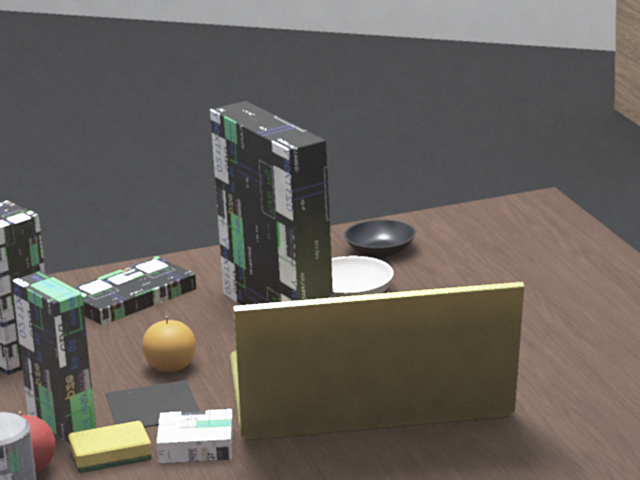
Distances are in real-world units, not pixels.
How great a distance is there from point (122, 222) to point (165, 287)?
2.217m

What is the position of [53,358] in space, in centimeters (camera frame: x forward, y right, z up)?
(229.4, -31.0, -13.8)

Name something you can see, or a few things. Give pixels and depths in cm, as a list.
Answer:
- sponge (110, 447): 225.9 cm
- laptop (377, 360): 224.7 cm

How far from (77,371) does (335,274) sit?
51.6 centimetres

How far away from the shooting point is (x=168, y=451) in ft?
7.423

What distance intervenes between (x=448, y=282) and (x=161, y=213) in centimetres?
229.5

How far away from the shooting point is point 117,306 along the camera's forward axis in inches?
103.54

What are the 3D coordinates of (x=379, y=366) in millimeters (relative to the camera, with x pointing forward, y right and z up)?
(2254, 68, -145)

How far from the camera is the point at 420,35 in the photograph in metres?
6.175

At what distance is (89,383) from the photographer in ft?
7.615

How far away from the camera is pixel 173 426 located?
2.291 metres

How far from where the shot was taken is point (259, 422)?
7.520ft

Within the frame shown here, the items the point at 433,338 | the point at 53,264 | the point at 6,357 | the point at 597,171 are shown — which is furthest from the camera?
the point at 597,171

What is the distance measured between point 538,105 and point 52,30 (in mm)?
1772

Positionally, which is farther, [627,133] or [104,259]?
[627,133]

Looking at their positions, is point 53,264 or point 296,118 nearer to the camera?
point 53,264

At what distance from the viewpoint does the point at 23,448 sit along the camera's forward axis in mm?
2124

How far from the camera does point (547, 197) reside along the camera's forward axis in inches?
116.86
